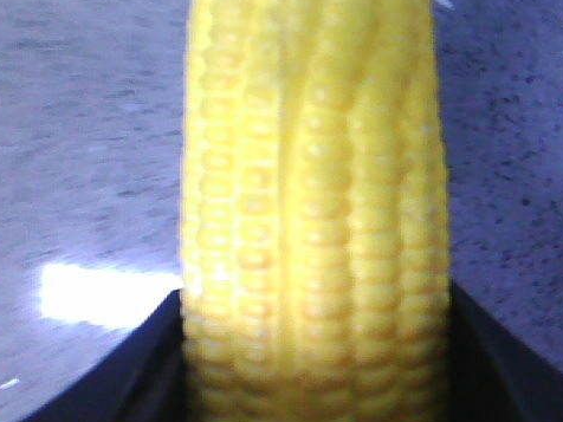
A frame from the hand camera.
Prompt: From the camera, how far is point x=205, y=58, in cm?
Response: 8.8 cm

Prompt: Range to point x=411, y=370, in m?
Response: 0.086 m

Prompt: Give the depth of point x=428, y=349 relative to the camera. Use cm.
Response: 8.8 cm

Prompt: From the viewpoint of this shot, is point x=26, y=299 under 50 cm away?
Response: yes

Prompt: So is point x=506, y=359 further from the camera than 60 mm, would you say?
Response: yes

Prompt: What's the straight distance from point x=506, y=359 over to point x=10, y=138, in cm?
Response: 19.7 cm

